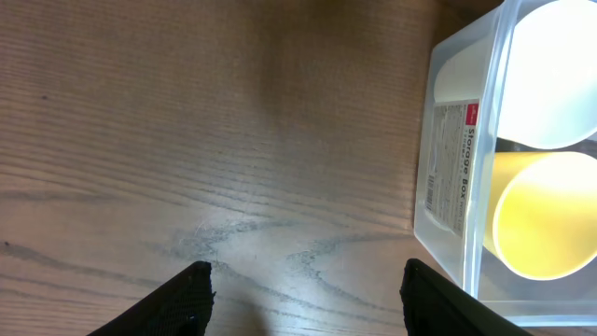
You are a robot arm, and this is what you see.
Tell me the distance from the viewpoint to pixel x=65, y=64. Tell me briefly.
Answer: Approximately 0.220 metres.
Tell me how far into the scene pixel x=334, y=21 sits, measured from the camera. Tell me briefly.
Answer: Maybe 0.230 metres.
Between pixel x=392, y=189 and pixel x=334, y=21, what's the distance? Tell me briefly.
Answer: About 0.143 metres apart.
Please report the distance between the lens and pixel x=392, y=189. Answer in a sentence.
Answer: Pixel x=392, y=189 sits about 0.258 metres away.
Distance from pixel x=542, y=25 to pixel x=52, y=292? Answer in a sentence.
Answer: My estimate is 0.400 metres.
Which sits closer to the camera, pixel x=52, y=292 or pixel x=511, y=205, in this frame? Answer in a sentence.
Answer: The nearer one is pixel x=511, y=205.
Compare pixel x=542, y=25 with pixel x=434, y=213: which one is closer to the camera? Answer in a sentence.
Answer: It looks like pixel x=542, y=25 is nearer.
